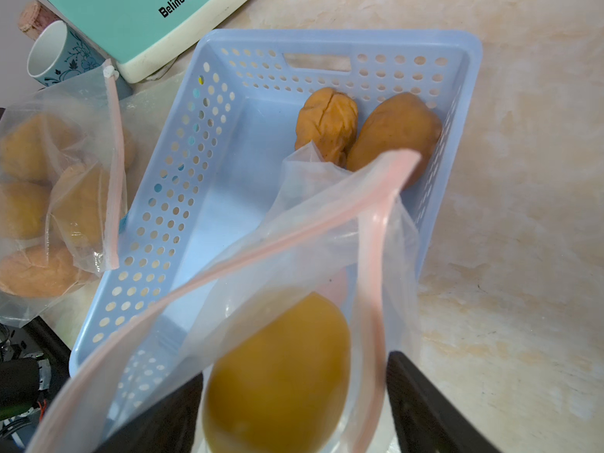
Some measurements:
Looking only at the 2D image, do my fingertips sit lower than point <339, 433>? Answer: no
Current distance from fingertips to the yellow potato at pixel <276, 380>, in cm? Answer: roughly 0.8 cm
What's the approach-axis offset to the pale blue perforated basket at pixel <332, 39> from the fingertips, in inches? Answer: roughly 7.5 in
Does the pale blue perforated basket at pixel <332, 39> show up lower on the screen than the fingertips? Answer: no
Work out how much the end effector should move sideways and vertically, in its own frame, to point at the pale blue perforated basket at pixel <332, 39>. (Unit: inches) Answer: right: 1.2 in, then up: 4.7 in
